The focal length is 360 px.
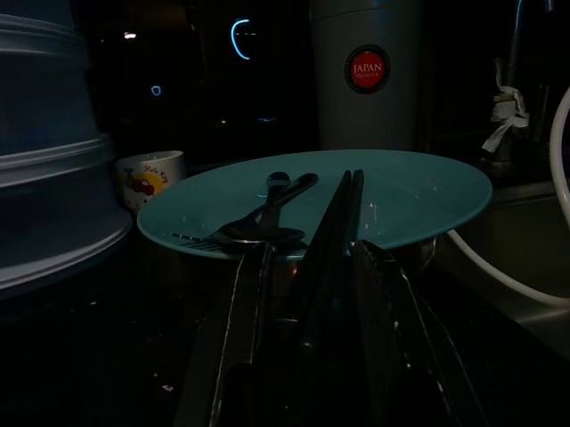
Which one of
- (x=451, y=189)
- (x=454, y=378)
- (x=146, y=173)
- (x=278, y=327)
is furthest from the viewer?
(x=146, y=173)

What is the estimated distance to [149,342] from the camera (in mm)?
224

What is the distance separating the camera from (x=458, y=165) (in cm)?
22.9

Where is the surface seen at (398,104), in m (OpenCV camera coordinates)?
(0.128, -0.120, 0.401)

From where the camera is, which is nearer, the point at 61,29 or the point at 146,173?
the point at 61,29

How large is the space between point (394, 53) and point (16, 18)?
1.141ft

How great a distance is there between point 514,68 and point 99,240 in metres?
0.582

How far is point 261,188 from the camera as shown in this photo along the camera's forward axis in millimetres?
302

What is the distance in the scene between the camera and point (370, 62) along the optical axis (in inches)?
15.00

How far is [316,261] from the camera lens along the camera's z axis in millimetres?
116

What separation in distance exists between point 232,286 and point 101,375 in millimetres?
161

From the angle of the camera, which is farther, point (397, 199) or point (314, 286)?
point (397, 199)

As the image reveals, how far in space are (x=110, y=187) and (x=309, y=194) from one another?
30.9 centimetres

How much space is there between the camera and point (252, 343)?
0.067 m

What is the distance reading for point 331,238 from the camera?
5.34 inches

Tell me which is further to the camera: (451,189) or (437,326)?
(451,189)

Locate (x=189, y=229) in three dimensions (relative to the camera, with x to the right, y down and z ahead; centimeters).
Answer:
(-5.9, 1.1, 22.7)

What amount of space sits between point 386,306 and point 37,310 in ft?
0.970

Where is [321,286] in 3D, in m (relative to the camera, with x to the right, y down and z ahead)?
(0.010, 0.021, 0.101)

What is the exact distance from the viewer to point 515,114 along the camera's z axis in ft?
1.671

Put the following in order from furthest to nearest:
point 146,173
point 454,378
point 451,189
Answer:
point 146,173, point 451,189, point 454,378

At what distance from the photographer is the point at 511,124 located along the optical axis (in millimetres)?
505

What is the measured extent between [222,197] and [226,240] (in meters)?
0.122
